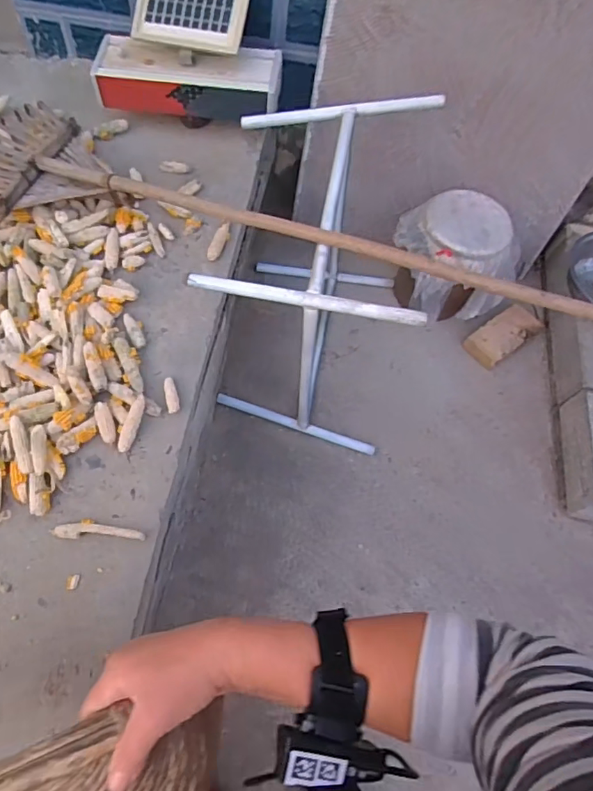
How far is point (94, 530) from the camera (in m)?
0.938
